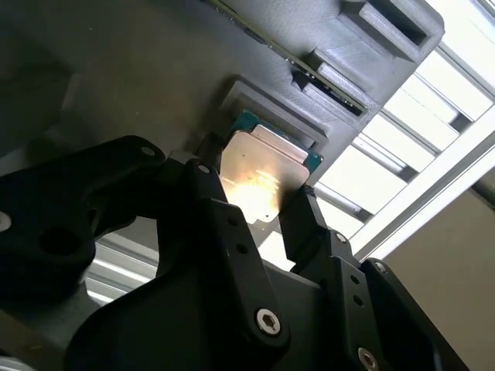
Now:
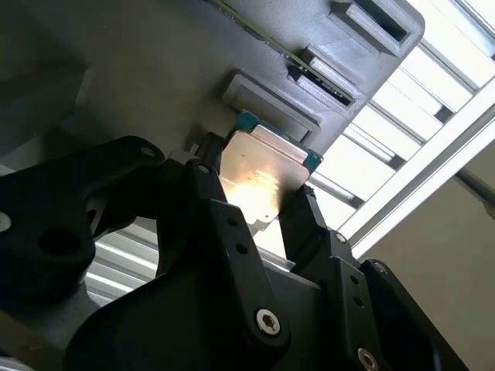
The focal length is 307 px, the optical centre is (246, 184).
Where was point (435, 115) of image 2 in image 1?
[450, 123]
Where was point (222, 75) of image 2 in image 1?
[221, 81]
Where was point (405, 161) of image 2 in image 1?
[418, 173]
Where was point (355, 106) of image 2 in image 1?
[367, 116]
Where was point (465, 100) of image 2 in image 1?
[485, 108]
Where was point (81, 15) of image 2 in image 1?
[65, 16]
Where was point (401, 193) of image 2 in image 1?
[413, 206]
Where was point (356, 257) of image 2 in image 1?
hidden
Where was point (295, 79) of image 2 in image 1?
[301, 87]
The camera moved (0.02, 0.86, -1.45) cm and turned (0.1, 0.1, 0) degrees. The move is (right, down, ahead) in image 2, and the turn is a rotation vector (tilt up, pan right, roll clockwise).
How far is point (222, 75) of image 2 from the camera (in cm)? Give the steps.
Match in image 1: (221, 81)
Lens distortion: small
Without the rotation = (221, 81) rotated by (-0.1, -0.1, 0) degrees = (220, 82)
Shift in y = 82 - 75 = 7 px, too small to triangulate
Depth ≈ 17.1 cm
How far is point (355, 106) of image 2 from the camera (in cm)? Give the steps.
Match in image 1: (367, 116)
Lens distortion: small
Without the rotation = (367, 116) rotated by (-0.1, -0.1, 0) degrees = (366, 117)
Shift in x = 366 - 355 = 11 px
Pixels from centre = 366 - 246 = 120 px
Depth = (focal length * move right - pixels from centre * move ahead) / shift = (307 * 0.02 - 120 * (-1.45)) / 11 = (6.14 - (-174)) / 11 = 180.14 / 11 = 16.4 cm
